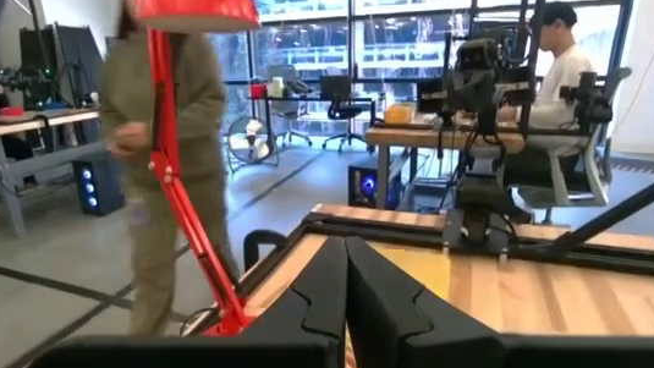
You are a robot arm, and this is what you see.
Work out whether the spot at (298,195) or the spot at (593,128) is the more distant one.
spot at (298,195)
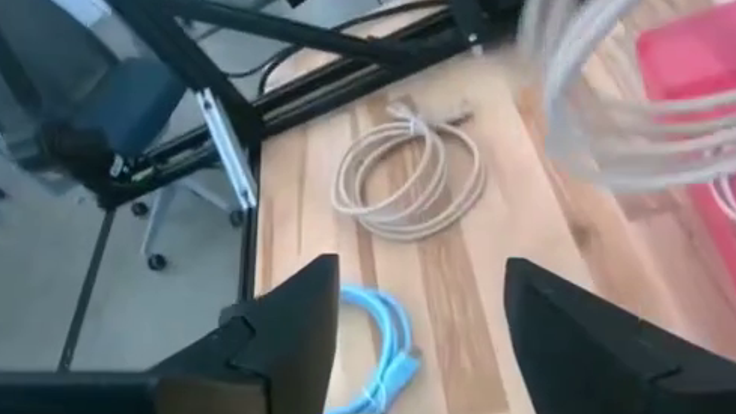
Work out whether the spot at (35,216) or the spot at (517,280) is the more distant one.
spot at (35,216)
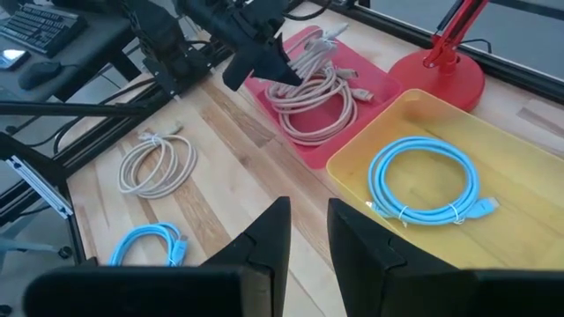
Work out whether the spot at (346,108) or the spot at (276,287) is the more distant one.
spot at (346,108)
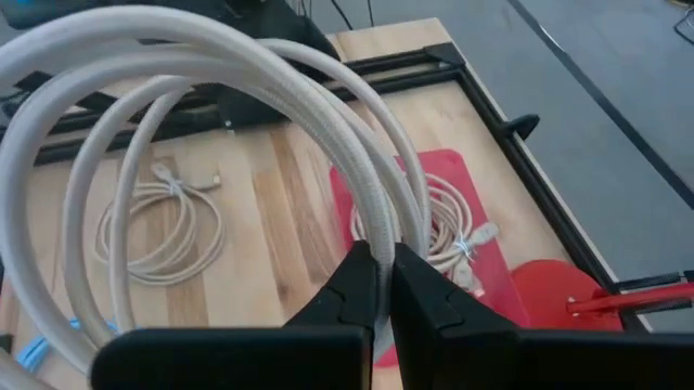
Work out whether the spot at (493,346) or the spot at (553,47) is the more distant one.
spot at (553,47)
